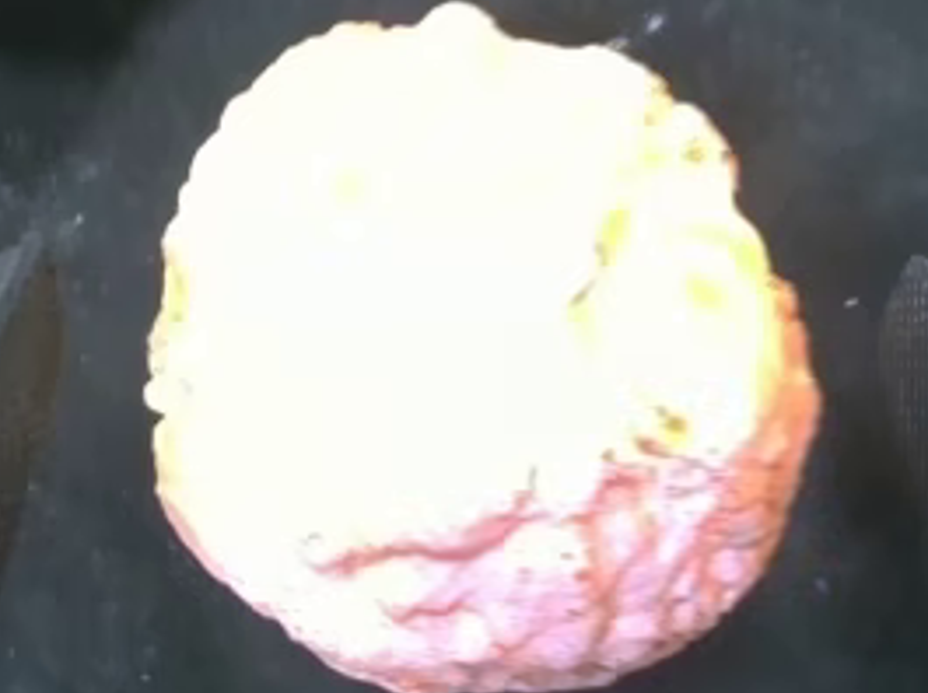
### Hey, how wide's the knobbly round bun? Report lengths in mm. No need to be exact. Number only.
71

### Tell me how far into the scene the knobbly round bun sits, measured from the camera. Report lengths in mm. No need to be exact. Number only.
104

